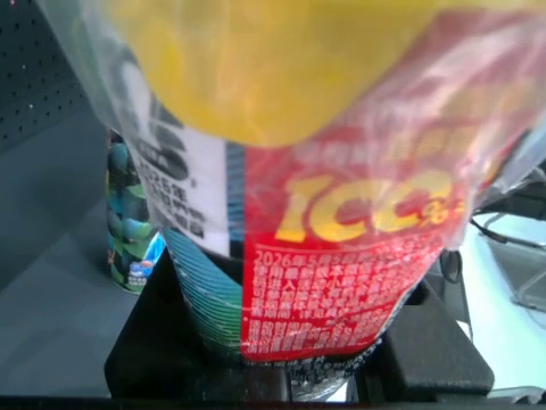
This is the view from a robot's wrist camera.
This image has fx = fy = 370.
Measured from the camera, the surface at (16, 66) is 42.7cm away.
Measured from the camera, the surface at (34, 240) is 35.3cm away.
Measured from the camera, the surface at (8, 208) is 37.5cm away.
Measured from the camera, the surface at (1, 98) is 42.2cm away.
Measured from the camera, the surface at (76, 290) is 32.4cm away.
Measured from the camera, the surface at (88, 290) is 32.8cm away.
